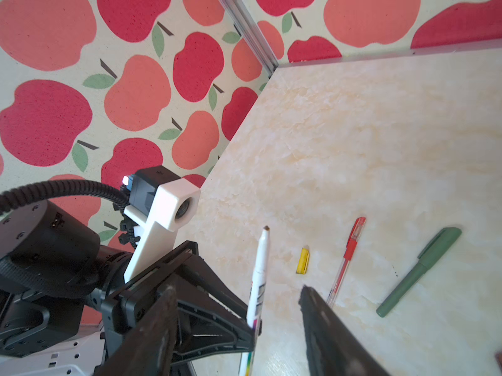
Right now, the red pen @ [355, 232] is 12 in from the gripper tips.
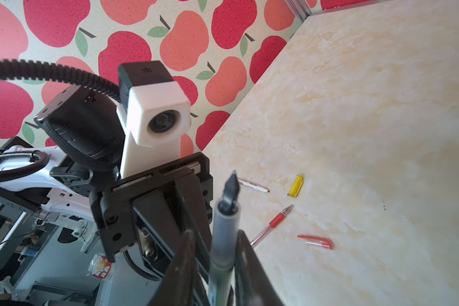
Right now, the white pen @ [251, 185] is 15 in from the gripper tips.
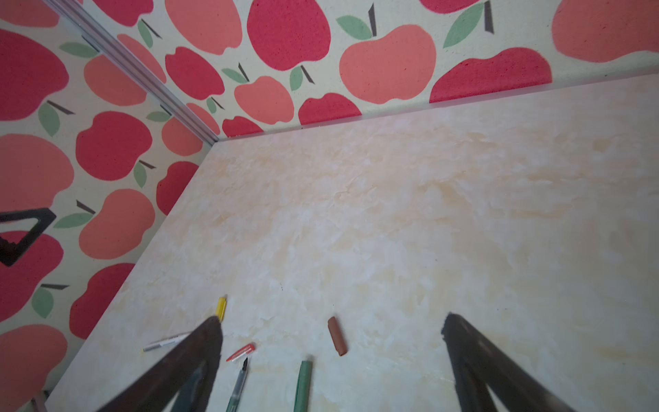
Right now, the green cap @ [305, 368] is 10 in from the gripper tips.
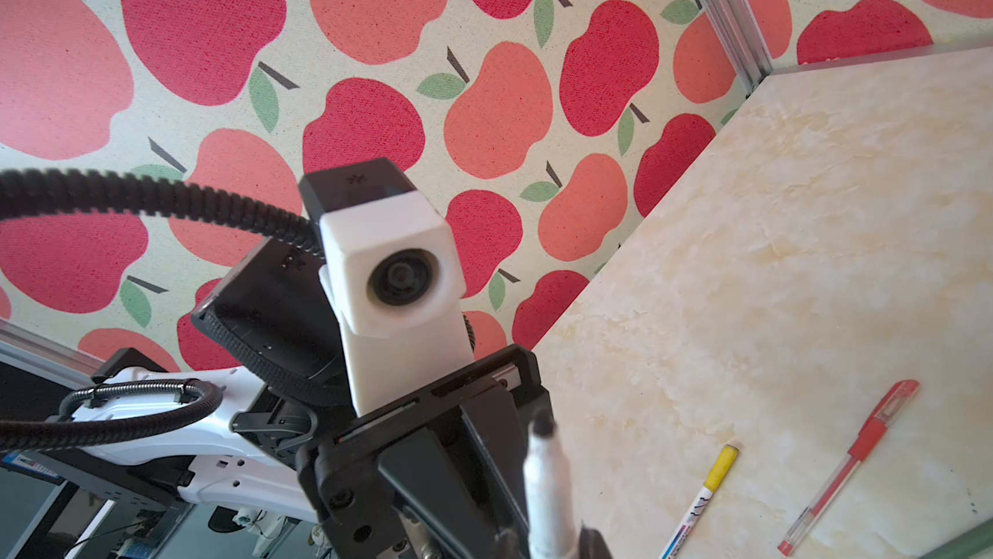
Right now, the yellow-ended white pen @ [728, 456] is 12 in from the gripper tips.
